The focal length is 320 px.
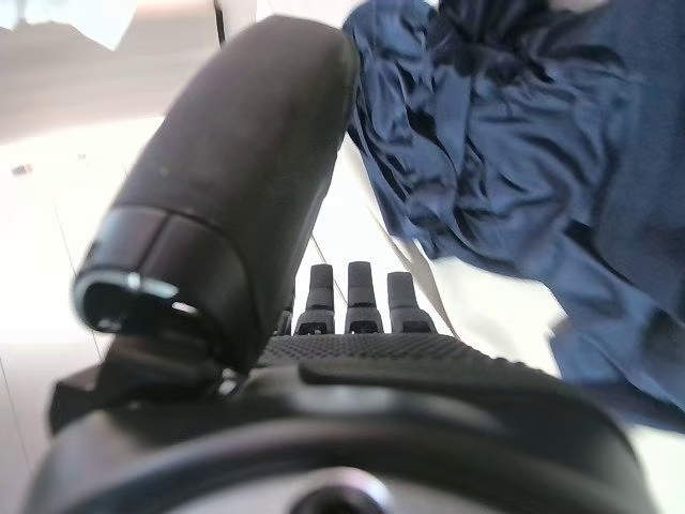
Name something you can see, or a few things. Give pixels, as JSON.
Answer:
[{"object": "navy garment", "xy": [514, 138]}]

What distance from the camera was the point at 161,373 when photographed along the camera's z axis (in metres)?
0.047

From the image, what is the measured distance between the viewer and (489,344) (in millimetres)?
393
